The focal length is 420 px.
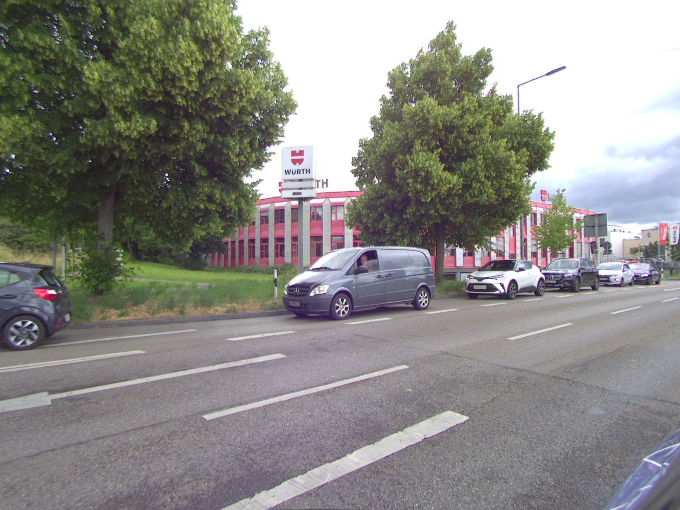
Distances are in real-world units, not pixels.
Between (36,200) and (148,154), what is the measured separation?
481cm

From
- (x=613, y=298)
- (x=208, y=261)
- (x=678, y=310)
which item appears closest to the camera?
(x=678, y=310)

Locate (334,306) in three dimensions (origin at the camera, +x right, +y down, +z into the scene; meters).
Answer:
(-0.14, 1.21, 10.30)

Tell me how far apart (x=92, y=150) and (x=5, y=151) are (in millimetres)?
2179

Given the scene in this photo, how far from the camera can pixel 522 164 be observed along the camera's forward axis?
18228 mm

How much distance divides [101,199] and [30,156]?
258cm

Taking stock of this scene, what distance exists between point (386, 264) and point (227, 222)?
5.08 m

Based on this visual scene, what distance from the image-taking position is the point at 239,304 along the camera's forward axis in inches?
475

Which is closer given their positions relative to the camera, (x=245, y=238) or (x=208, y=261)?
(x=245, y=238)

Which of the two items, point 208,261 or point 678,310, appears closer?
point 678,310

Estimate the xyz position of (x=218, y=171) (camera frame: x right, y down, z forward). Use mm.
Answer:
(-3650, -2404, 12434)

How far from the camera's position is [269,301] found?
1277 centimetres

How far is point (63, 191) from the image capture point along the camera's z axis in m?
10.4

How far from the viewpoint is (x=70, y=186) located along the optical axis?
11662 mm

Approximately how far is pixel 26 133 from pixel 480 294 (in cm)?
1652

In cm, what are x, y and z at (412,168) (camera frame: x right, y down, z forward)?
(286, -327, 1674)

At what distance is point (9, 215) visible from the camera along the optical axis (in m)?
11.0

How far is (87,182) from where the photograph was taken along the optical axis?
35.1ft

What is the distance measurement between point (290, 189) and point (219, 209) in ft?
47.9

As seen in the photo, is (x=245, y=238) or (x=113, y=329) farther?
(x=245, y=238)

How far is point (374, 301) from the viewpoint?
11.2 m

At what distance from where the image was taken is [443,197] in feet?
58.1

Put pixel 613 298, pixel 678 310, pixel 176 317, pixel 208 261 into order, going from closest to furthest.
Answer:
pixel 176 317 < pixel 678 310 < pixel 613 298 < pixel 208 261
